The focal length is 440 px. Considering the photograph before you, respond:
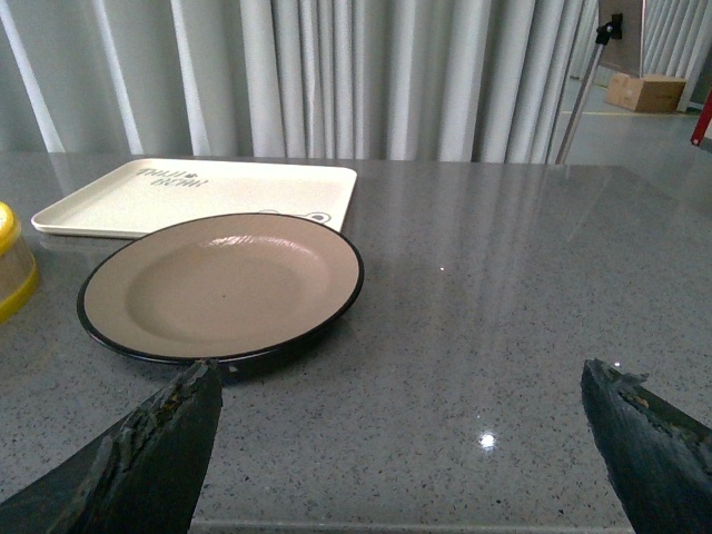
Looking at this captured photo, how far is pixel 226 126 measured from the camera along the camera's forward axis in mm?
798

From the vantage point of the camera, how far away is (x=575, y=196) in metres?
0.66

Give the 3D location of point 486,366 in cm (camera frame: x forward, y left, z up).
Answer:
(34.1, -10.0, -7.3)

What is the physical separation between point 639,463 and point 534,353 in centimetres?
28.8

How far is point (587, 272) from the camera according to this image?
46.9cm

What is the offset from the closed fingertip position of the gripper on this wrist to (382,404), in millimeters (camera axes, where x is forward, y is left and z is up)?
(206, -10, -69)

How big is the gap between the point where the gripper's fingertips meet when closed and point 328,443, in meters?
0.20

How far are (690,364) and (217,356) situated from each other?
357mm

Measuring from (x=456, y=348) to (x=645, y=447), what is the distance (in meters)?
0.28

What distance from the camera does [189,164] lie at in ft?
2.46

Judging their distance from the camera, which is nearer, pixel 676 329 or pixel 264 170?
pixel 676 329

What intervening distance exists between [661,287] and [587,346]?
0.15 metres

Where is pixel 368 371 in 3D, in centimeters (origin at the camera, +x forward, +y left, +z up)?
(33.4, -0.9, -7.4)

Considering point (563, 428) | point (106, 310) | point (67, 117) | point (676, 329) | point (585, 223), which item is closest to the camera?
point (563, 428)

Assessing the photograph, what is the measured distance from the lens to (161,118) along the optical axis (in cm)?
79.9

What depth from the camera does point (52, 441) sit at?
27.5 centimetres

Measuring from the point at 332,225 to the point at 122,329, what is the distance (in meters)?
0.30

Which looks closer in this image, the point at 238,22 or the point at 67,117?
the point at 238,22

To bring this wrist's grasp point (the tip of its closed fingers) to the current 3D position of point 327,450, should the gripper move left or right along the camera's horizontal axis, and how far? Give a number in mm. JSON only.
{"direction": "left", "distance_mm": 26}

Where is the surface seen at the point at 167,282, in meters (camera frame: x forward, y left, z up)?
(0.393, 0.168, -0.008)

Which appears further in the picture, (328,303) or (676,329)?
(676,329)

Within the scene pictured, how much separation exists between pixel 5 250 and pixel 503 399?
1.388 feet

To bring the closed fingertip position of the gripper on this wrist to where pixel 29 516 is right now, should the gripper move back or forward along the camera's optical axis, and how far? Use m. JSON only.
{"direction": "back", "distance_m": 0.043}

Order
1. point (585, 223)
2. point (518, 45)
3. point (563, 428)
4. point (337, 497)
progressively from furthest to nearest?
point (518, 45), point (585, 223), point (563, 428), point (337, 497)

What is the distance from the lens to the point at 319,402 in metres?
0.31

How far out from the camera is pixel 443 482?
0.26m

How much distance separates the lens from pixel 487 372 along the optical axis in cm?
33.6
